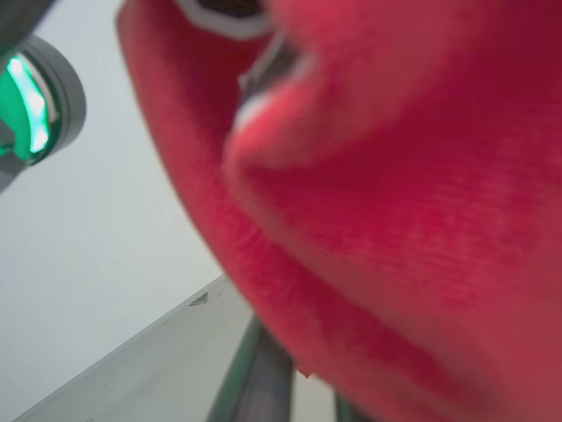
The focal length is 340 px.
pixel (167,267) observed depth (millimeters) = 761
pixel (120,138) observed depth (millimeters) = 625
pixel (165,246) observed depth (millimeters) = 744
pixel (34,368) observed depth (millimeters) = 627
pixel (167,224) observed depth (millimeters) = 734
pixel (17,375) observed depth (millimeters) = 608
